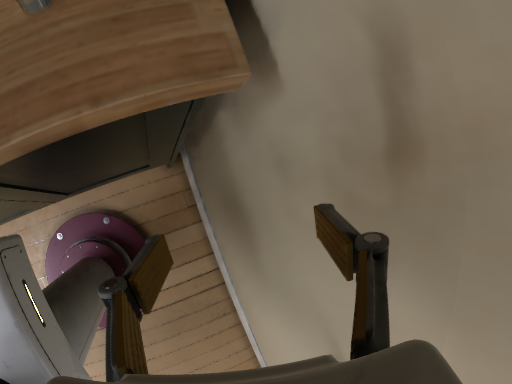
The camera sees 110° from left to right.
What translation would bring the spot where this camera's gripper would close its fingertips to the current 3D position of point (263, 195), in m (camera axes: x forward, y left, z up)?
(0.297, -0.023, 0.028)

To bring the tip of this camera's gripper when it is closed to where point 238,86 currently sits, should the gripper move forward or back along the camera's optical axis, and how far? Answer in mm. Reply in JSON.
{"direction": "forward", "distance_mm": 80}

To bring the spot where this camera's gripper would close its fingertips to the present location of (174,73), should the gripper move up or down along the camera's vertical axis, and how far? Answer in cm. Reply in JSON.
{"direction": "up", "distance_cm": 13.2}

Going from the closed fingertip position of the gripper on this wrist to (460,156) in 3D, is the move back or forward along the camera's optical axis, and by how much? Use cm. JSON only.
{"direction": "back", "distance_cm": 2.8}

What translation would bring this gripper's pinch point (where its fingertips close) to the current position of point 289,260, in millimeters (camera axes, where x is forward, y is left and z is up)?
(285, -69, -86)

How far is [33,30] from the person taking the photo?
149mm

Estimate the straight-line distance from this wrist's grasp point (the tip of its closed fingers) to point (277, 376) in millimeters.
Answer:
123

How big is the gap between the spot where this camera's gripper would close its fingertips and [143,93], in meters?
0.140

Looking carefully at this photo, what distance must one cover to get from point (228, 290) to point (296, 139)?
971mm

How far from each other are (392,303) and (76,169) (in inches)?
24.58

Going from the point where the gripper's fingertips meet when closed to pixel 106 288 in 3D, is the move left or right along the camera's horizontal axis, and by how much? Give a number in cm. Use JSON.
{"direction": "left", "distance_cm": 6.5}

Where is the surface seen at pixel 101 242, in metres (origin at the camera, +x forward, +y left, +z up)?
(0.833, 0.553, -0.181)

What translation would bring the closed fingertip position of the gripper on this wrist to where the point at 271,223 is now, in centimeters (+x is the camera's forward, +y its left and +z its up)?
(30.5, -3.8, -2.3)

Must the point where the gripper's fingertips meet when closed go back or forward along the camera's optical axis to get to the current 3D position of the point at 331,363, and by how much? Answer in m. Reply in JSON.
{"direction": "back", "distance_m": 0.121}

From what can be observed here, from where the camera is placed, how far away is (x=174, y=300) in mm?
1039

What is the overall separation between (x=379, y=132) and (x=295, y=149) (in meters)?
0.137

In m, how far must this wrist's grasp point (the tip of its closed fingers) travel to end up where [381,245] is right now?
0.089

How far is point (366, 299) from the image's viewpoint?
8.2cm

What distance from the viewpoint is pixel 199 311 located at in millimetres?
1075

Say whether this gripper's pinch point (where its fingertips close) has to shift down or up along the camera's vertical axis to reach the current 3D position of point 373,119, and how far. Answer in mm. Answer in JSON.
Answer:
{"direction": "up", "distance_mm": 94}
